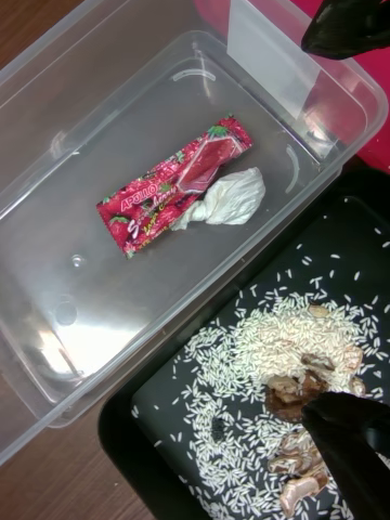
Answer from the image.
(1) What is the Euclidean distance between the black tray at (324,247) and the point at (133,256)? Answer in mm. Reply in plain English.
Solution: The point at (133,256) lies at a distance from the black tray at (324,247) of about 154 mm.
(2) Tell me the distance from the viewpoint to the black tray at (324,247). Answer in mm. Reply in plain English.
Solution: In camera coordinates, the black tray at (324,247) has a depth of 275 mm.
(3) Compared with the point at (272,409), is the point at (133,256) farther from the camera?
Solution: yes
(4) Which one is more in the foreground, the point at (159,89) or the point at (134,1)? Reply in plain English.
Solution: From the camera's viewpoint, the closer of the point at (159,89) and the point at (134,1) is the point at (134,1).
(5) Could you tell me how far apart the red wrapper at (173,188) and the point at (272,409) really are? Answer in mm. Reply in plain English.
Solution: A string stretched from the red wrapper at (173,188) to the point at (272,409) would measure 175 mm.
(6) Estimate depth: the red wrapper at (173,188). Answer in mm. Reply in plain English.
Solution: Along the camera's viewing axis, the red wrapper at (173,188) is 272 mm out.
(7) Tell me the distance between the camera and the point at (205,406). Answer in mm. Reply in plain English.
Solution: The distance from the camera to the point at (205,406) is 277 mm.
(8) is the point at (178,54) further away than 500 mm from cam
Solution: no
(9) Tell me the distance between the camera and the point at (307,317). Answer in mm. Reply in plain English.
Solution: The distance between the lens and the point at (307,317) is 271 mm.
